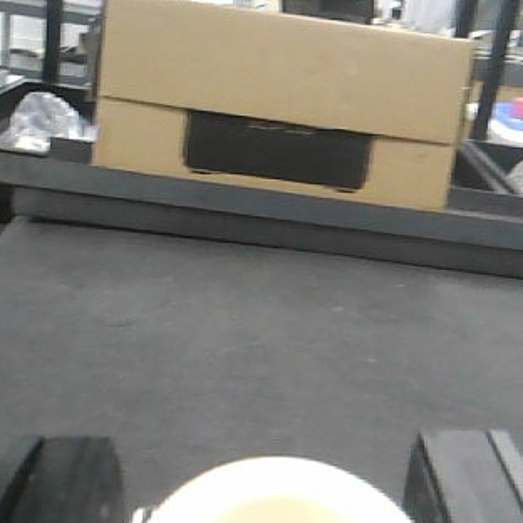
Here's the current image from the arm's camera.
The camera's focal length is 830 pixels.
[INFO] the cardboard box @ (215, 93) - width (cm): 21
[INFO] depth of the cardboard box @ (215, 93) (cm): 100
[INFO] the cardboard box @ (215, 93) maximum length (cm): 44
